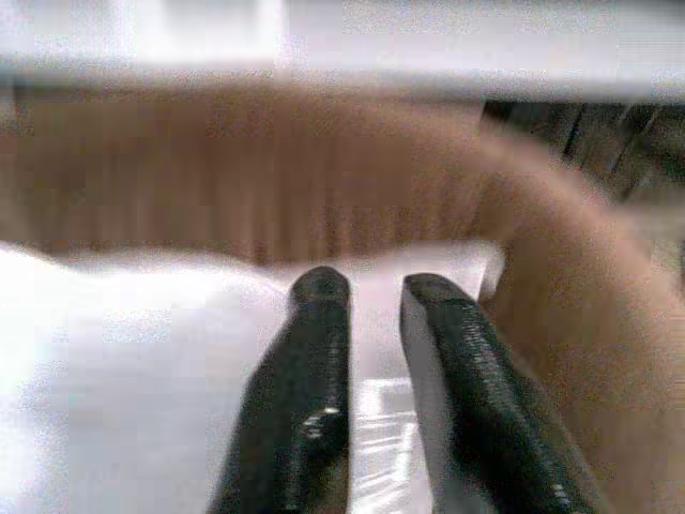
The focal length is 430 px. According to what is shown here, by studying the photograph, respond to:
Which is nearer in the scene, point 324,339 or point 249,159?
point 324,339

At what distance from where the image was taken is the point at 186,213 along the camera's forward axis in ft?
1.425

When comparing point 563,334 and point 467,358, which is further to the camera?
point 563,334

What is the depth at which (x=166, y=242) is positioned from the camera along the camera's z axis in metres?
0.432

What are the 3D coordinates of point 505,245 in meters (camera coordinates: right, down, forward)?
(0.159, -0.007, 0.421)

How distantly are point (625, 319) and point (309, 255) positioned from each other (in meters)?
0.291

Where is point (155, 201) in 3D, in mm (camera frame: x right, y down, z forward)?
(-187, -51, 430)

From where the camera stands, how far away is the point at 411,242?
17.66 inches

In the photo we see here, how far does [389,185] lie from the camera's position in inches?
17.17

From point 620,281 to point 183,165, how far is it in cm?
42.4

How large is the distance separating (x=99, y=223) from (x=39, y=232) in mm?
54

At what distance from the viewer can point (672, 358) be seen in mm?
343

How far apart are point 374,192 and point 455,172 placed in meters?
0.085

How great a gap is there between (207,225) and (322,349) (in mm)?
399

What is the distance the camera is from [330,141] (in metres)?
0.446

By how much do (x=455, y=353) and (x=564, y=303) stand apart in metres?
0.374

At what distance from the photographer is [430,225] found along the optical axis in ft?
1.468

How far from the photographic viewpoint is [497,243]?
0.426 metres

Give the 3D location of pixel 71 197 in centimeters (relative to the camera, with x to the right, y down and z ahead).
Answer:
(-26.2, -5.4, 41.4)

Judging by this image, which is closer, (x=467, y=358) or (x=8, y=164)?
(x=467, y=358)

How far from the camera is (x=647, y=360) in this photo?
1.144 ft
